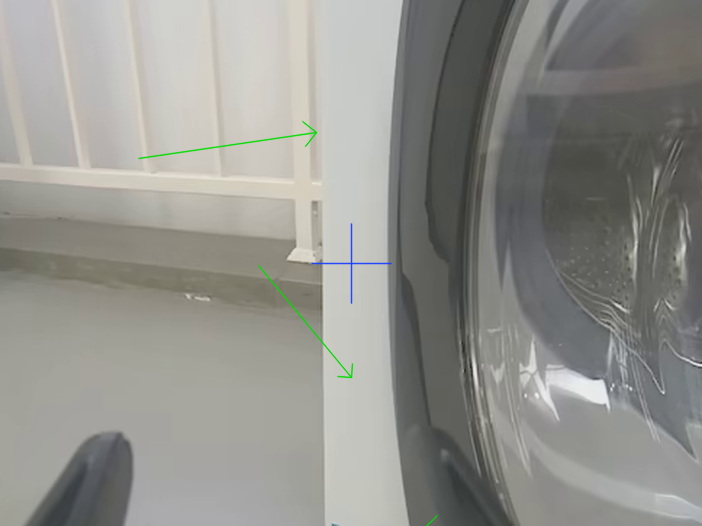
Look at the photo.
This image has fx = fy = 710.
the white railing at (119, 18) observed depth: 1.61 m
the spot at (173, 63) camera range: 1.61 m
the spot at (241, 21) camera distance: 1.54 m
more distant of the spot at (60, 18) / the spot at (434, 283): the spot at (60, 18)
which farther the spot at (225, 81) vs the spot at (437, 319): the spot at (225, 81)
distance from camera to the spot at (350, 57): 0.54 m
